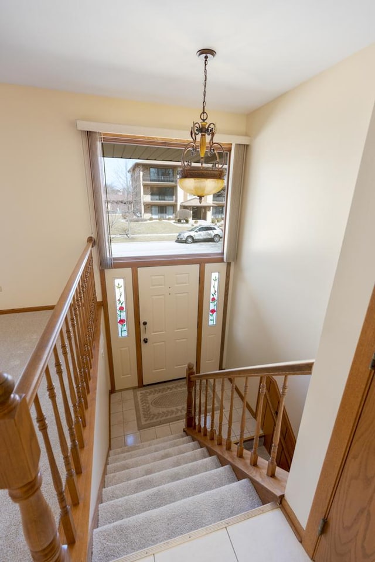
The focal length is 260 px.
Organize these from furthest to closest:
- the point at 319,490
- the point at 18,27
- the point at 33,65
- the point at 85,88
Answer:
the point at 85,88
the point at 33,65
the point at 18,27
the point at 319,490

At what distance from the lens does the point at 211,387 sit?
4324 mm

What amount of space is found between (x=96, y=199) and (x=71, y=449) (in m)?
2.61

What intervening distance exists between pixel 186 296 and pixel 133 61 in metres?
2.80

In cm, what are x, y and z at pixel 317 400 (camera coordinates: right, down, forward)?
(55, 51, 109)

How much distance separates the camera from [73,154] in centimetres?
290

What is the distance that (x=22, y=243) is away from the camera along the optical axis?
2.98 metres

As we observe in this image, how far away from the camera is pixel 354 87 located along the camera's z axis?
1938 mm

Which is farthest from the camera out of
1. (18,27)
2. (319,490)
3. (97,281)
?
(97,281)

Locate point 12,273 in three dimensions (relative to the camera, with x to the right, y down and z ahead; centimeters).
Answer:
(-207, -9, 303)

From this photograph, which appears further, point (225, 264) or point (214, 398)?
point (225, 264)

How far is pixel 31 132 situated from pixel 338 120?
2.95m

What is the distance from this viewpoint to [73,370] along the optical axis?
143cm

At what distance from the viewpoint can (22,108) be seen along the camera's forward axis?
2.63m

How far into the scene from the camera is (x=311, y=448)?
113 cm

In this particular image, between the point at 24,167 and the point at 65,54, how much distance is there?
4.11ft

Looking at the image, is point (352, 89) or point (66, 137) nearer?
point (352, 89)

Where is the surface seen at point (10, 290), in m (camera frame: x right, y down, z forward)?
(-2.11, 0.12, 3.05)

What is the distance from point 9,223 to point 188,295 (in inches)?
96.7

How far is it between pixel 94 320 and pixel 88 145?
196 centimetres

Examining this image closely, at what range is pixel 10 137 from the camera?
2652mm

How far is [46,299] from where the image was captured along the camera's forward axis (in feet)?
10.5

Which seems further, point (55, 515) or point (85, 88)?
point (85, 88)
